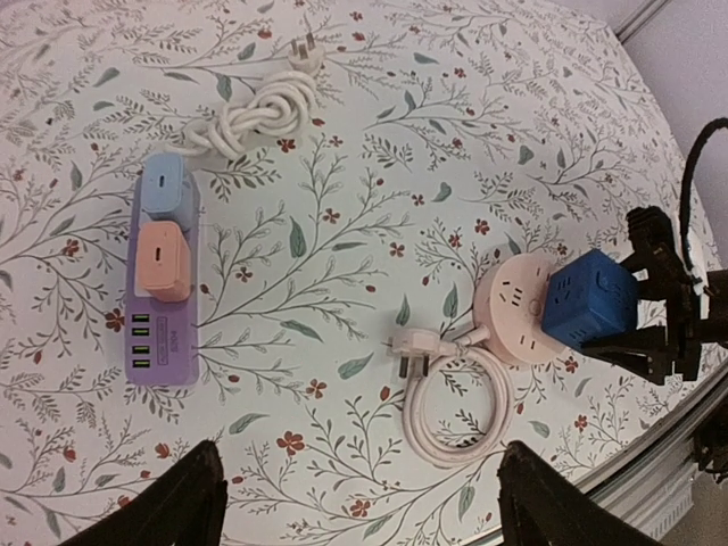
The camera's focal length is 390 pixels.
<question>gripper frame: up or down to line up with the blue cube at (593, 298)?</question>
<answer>It's down in the gripper's frame.</answer>
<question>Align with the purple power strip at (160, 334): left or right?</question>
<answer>I'd say left.</answer>
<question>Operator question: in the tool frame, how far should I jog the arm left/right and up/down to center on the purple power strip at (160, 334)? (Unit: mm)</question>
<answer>Move 136mm left and 54mm down.</answer>
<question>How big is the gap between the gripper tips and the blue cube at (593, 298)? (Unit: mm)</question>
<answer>235mm, roughly.</answer>
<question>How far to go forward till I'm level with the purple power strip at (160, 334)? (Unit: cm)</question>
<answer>Close to 13.3cm.</answer>
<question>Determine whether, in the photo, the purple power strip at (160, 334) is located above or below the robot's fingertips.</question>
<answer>The purple power strip at (160, 334) appears above the robot's fingertips in the photo.</answer>
